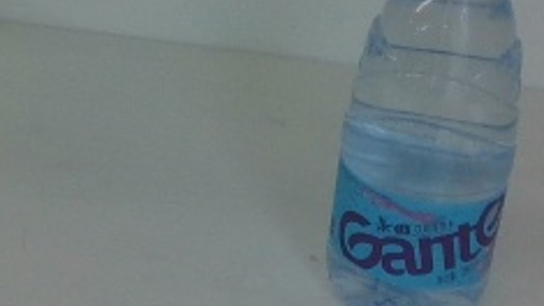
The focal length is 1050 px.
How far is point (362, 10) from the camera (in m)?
0.64
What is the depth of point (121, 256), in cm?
44.8
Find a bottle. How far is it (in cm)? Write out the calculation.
Location: (436, 89)
Edges: (351, 99), (516, 123)
Span in the image = √((516 − 351)² + (123 − 99)²) = 167 px
Real span ≈ 6.0 cm
Depth = focal length × real span / span in the image = 1050 × 6.0 / 167 = 37.7 cm
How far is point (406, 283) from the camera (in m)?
0.40
